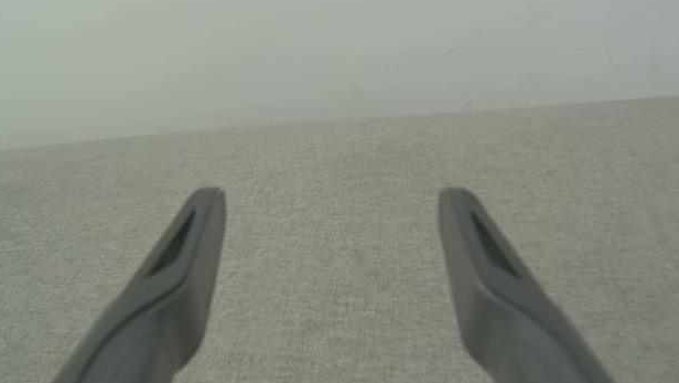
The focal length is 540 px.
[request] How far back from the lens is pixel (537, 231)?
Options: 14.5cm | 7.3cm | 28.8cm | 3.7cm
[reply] 28.8cm
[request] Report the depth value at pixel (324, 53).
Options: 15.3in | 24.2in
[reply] 24.2in
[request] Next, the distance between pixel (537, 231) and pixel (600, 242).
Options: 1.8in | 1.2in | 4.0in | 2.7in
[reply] 1.2in
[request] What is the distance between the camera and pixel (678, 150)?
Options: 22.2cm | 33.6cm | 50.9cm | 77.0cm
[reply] 33.6cm
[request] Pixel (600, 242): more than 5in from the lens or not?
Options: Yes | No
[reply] Yes
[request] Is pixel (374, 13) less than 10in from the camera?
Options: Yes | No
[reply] No
